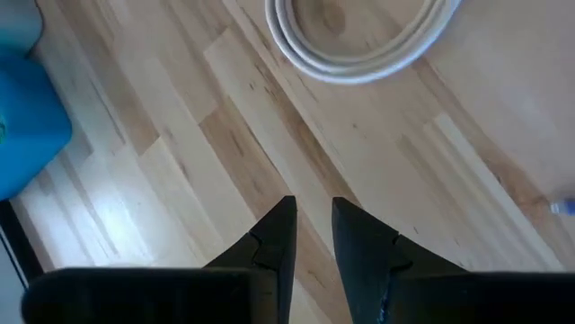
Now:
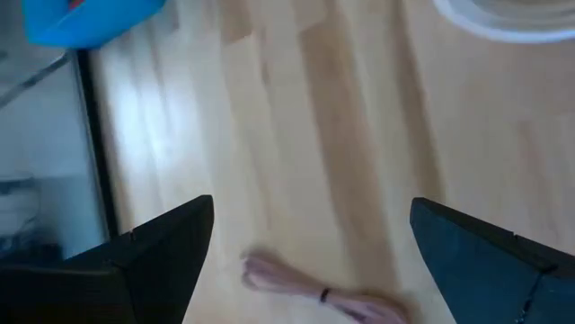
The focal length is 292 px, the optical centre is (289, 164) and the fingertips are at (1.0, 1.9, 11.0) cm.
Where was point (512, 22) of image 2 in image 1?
[358, 68]
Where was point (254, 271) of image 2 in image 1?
out of view
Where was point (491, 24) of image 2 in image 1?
[346, 75]
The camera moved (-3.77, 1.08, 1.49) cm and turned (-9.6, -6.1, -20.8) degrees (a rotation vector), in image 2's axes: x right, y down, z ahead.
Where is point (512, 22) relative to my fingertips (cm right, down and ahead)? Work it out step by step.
Match in image 1: (358, 68)
Lens distortion: small
With the camera's turn undone = (358, 68) rotated by (9.6, 6.1, 20.8) degrees = (440, 47)
Parallax in x = 440 - 512 = -72 px
Pixels from centre = 440 - 289 = 151 px
Depth = (focal length * move right - pixels from centre * move ahead) / parallax = (292 * (-3.77) - 151 * 1.49) / (-72) = (-1100.84 - 224.99) / (-72) = -1325.83 / (-72) = 18.4 cm
Right of the camera: about 14.3 cm
Down from the camera: about -9.1 cm
Offset = (right, down, depth) - fingertips = (14.3, -9.1, 18.4) - (1.0, 1.9, 11.0) = (13.3, -11.0, 7.4) cm
Would closing now pinch that exact spot? no
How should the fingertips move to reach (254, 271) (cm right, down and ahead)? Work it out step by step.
Match in image 1: out of view, so can't triangulate
Depth by eye: about 28.5 cm
Right of the camera = (x - centre x) * depth / focal length = (254 - 289) * 28.5 / 292 = -3.4 cm
Down from the camera = (y - centre y) * depth / focal length = (271 - 164) * 28.5 / 292 = 10.4 cm
Offset = (right, down, depth) - fingertips = (-3.4, 10.4, 28.5) - (1.0, 1.9, 11.0) = (-4.4, 8.5, 17.5) cm
Would closing now pinch that exact spot? no
